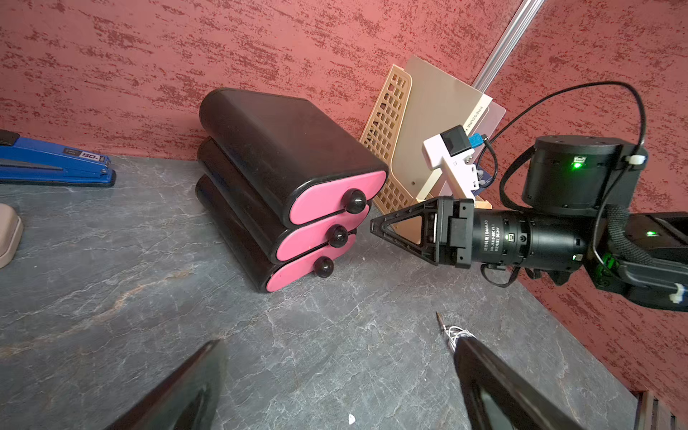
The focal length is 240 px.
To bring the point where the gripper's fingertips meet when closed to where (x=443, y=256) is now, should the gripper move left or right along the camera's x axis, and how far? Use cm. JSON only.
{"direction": "right", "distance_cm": 10.4}

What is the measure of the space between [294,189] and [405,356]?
28.0cm

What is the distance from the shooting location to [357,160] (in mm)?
315

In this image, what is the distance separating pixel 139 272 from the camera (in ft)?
0.962

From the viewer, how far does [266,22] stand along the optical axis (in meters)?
0.416

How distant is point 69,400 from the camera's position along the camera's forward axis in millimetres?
201

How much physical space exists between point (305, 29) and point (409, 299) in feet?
1.653

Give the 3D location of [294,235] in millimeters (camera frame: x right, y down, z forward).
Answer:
(-54, 25, 279)

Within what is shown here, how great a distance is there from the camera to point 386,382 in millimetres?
314

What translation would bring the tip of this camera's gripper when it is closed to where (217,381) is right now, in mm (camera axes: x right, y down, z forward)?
(-46, 8, -5)

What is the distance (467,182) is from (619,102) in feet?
1.898

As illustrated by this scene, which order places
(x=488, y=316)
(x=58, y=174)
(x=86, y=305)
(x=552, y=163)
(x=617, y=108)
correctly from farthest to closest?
(x=617, y=108)
(x=488, y=316)
(x=58, y=174)
(x=86, y=305)
(x=552, y=163)

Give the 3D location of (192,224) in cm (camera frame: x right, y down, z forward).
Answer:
(-22.8, 1.7, 37.2)

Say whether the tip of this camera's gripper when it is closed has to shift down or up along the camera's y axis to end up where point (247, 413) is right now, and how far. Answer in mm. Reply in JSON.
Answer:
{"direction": "down", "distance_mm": 135}

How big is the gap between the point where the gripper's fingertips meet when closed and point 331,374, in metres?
0.241

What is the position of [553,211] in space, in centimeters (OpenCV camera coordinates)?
(19.5, -0.1, 22.2)

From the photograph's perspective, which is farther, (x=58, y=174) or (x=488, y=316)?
(x=488, y=316)

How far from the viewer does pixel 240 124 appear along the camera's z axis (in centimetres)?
28.3

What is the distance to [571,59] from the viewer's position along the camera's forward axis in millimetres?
597

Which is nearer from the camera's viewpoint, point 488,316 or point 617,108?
point 488,316

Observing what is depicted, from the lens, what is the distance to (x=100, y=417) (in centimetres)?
20.0

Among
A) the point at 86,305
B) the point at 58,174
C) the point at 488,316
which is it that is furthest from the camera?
the point at 488,316

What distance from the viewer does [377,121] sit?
62.9 cm

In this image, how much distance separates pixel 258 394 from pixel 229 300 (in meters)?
0.109

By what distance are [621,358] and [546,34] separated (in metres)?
0.761

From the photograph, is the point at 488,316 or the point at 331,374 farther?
the point at 488,316

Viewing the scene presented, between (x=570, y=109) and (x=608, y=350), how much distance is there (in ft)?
1.796
